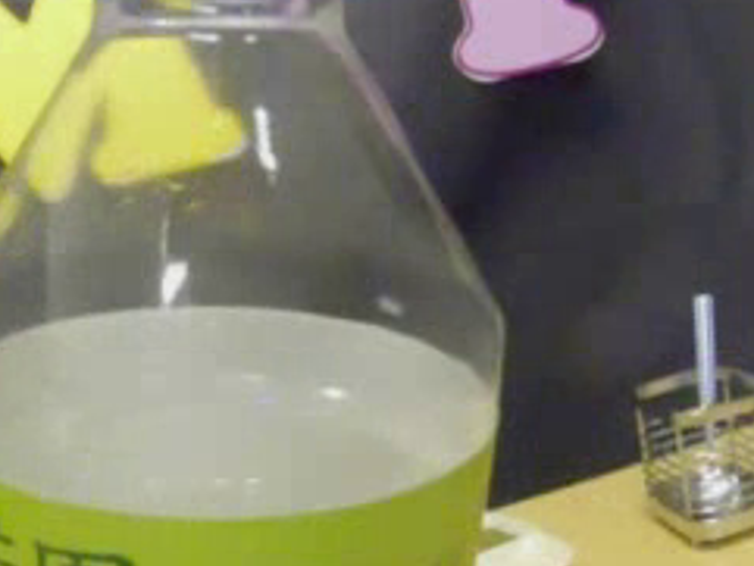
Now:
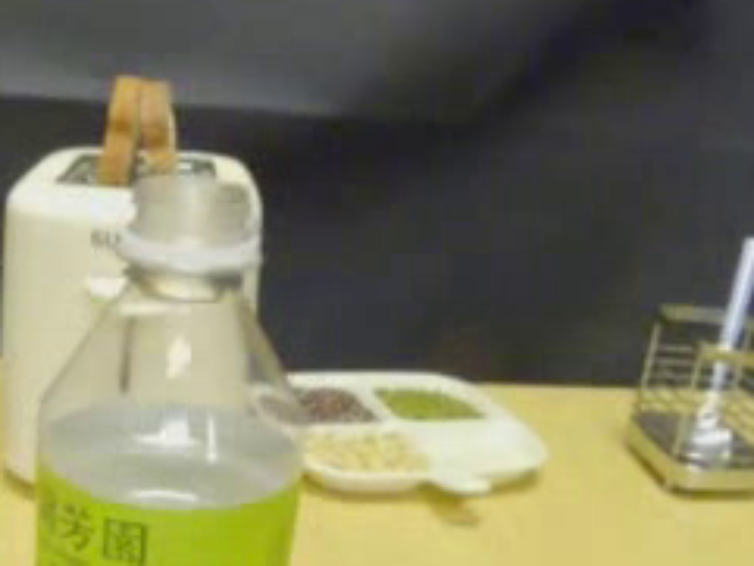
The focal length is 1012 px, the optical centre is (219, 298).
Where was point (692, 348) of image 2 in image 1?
[669, 417]
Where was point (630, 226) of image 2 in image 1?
[608, 315]
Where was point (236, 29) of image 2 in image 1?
hidden
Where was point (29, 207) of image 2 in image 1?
hidden
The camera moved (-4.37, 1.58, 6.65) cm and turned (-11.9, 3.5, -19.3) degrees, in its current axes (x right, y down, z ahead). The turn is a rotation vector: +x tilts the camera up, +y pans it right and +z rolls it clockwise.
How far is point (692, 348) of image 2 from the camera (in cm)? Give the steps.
In image 1: (669, 417)
Lens distortion: too large to triangulate
Depth ≈ 53.5 cm
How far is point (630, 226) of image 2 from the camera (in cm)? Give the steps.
In image 1: (608, 315)
Lens distortion: too large to triangulate
Depth ≈ 82.4 cm
